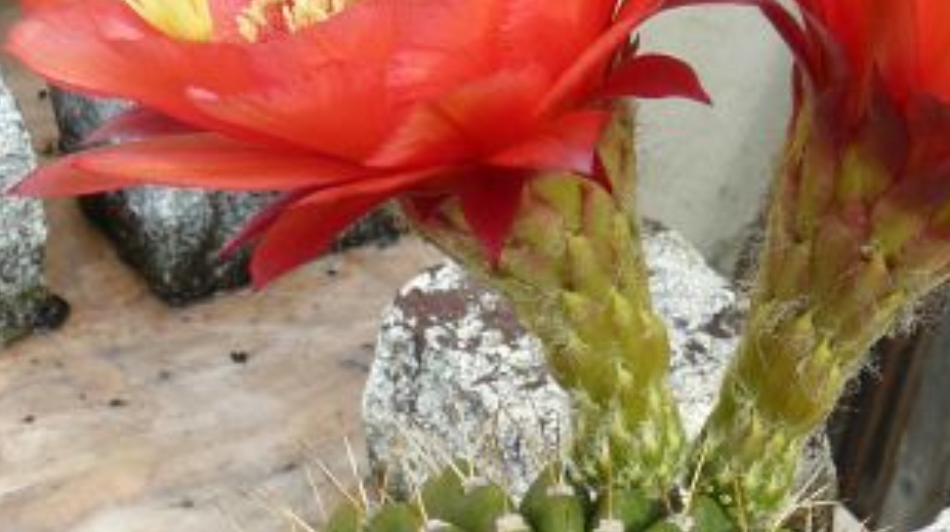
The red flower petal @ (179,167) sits 35 cm from the camera.
